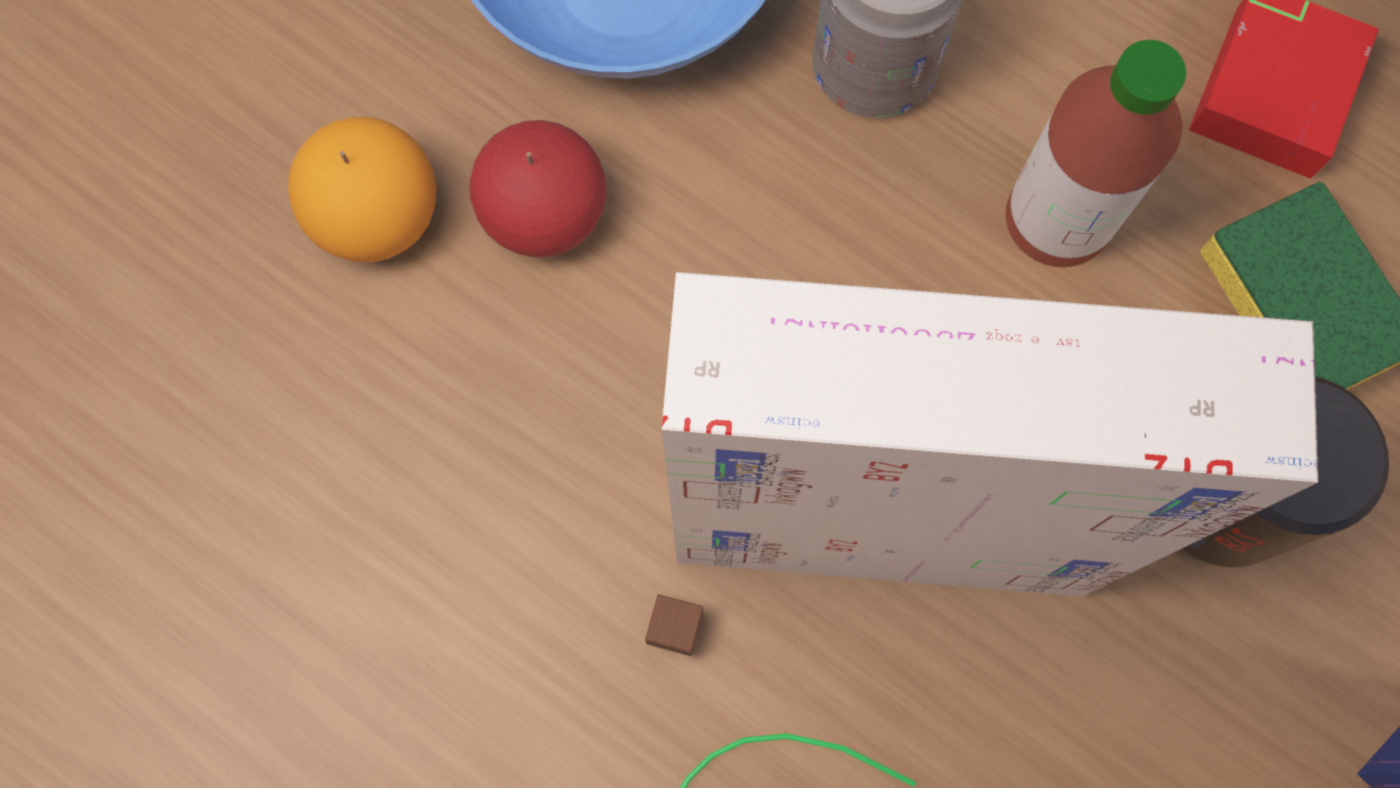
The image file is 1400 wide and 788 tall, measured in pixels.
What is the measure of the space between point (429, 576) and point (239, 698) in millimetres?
111

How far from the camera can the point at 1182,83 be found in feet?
2.040

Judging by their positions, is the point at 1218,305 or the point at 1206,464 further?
the point at 1218,305

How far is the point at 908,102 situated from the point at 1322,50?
0.228 m

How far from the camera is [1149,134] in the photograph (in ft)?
2.120

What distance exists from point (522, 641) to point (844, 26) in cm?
35.2

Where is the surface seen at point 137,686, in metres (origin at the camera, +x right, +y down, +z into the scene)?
(-0.284, 0.148, 0.719)

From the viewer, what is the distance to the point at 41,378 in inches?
30.00

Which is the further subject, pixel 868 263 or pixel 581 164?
pixel 868 263

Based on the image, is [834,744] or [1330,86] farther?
[1330,86]

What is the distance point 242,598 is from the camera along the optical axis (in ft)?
2.398

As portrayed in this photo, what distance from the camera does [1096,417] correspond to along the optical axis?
1.494 ft

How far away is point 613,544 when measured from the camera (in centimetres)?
73.8

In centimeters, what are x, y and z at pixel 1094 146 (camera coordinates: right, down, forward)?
(18.2, -11.4, 65.7)

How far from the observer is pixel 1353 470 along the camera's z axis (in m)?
0.635

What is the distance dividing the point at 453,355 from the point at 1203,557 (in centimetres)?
40.5

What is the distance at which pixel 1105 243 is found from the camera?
2.493 ft

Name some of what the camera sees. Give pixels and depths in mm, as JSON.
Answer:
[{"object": "bottle", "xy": [1098, 155], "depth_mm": 659}, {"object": "block", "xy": [674, 625], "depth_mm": 703}]
